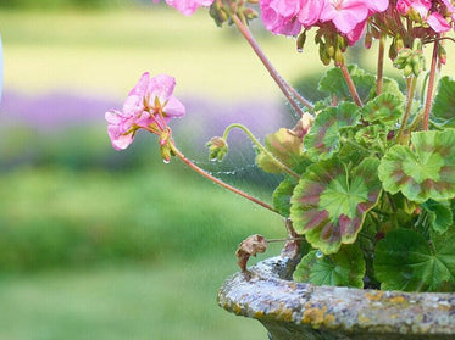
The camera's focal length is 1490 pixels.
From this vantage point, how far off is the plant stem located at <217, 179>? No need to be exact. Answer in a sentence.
From the viewpoint of this photo, the plant stem located at <217, 179> is 90 cm away.

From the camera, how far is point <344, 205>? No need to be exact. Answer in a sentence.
Seen from the camera, point <344, 205> lies at a depth of 83 cm.

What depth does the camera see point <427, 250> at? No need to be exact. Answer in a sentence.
In camera coordinates, point <427, 250> has a depth of 83 cm.

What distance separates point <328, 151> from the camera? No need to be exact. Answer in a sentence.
Relative to the camera, point <328, 151> sits at a depth of 86 cm.

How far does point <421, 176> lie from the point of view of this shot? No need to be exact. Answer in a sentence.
The camera is separated from point <421, 176> by 81 cm.

